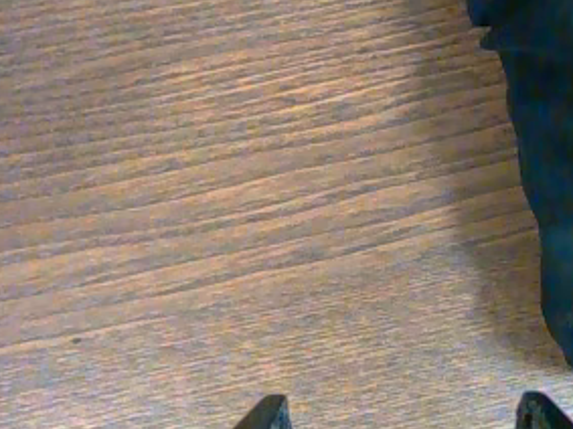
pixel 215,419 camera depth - 19.0 cm.
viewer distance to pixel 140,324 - 19.1 cm.
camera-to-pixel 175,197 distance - 18.8 cm.
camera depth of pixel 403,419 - 18.5 cm.
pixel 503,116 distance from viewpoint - 17.7 cm.
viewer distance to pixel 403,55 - 17.9 cm.
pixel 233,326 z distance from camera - 18.8 cm.
